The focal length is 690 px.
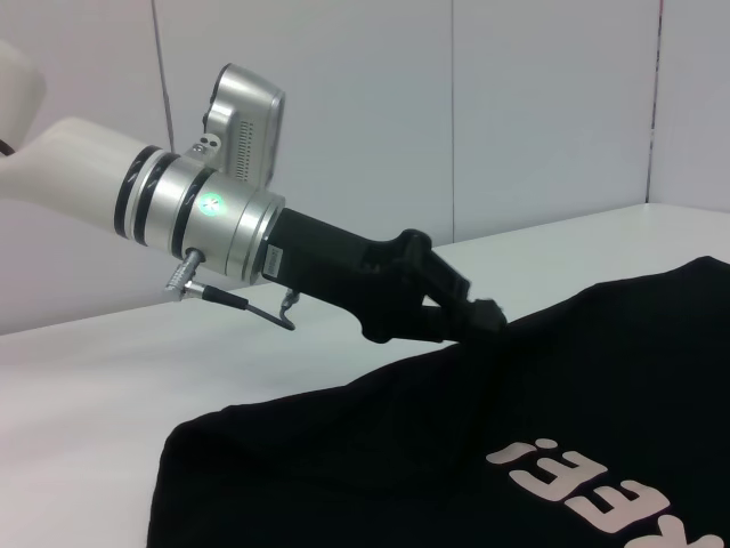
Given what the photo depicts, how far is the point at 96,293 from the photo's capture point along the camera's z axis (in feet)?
2.57

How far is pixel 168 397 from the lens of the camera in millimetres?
561

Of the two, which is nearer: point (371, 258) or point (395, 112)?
point (371, 258)

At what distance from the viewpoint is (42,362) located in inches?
25.43

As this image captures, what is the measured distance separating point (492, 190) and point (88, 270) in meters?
0.58

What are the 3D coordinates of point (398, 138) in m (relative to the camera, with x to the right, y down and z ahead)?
(0.036, -0.187, 0.943)

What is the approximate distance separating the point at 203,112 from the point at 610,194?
0.70 metres

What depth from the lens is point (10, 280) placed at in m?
0.74

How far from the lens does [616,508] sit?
387 millimetres

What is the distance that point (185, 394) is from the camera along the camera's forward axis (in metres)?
0.57

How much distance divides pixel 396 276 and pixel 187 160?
6.32 inches

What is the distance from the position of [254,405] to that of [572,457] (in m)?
0.22

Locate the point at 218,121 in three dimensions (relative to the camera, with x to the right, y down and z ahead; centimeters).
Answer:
(-10.8, -10.8, 48.7)

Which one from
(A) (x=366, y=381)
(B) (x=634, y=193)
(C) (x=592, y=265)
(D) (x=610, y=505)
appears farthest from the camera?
(B) (x=634, y=193)

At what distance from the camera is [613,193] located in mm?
1174

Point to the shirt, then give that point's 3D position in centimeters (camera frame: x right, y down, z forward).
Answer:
[456, 458], at (5.4, 11.6, 44.0)

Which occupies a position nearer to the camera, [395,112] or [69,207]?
[69,207]

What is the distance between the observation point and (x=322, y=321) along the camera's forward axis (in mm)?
718
